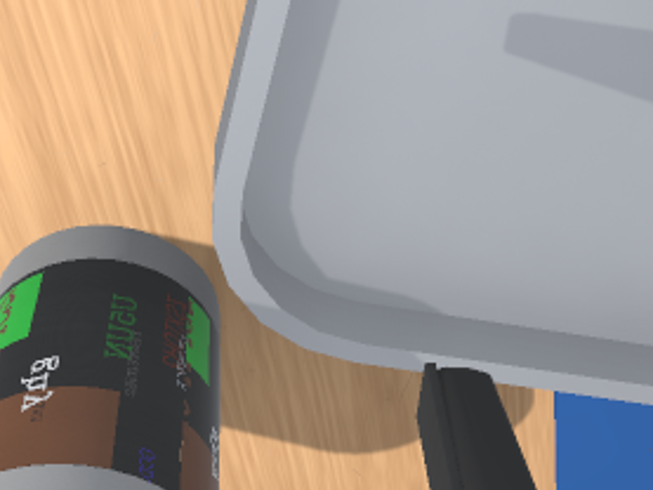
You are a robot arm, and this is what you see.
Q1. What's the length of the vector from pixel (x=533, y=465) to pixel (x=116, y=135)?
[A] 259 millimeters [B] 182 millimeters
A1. B

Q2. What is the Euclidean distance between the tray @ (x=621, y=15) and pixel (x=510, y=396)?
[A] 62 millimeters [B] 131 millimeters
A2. B

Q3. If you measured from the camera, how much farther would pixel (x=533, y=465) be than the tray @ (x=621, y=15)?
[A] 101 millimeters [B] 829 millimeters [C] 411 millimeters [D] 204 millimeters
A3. A

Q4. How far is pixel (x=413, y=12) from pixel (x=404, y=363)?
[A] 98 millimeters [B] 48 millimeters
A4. A

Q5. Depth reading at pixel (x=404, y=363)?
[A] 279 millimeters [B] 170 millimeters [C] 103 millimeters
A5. A

